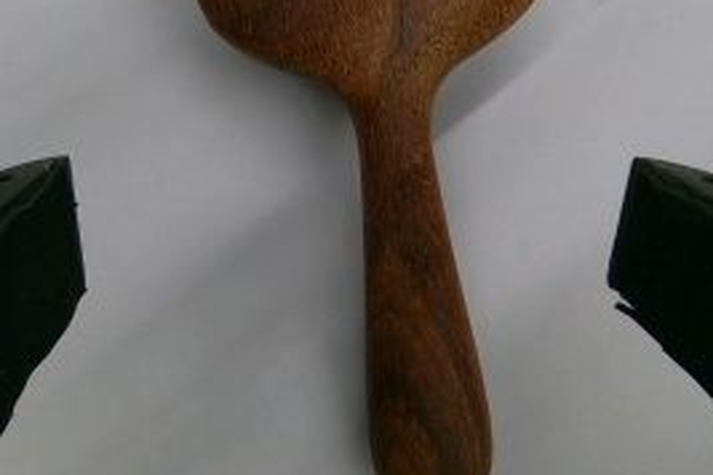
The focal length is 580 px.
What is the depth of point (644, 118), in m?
0.16
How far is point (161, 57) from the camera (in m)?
0.16
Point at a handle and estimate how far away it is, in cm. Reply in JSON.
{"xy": [428, 417], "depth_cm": 13.6}
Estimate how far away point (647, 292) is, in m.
0.09
